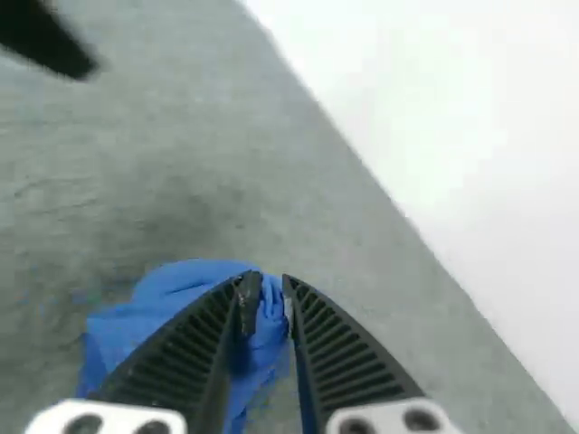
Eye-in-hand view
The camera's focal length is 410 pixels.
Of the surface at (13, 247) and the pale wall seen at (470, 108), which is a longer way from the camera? the pale wall seen at (470, 108)
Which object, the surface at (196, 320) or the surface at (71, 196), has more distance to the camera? the surface at (71, 196)
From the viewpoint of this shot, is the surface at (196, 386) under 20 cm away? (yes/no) yes
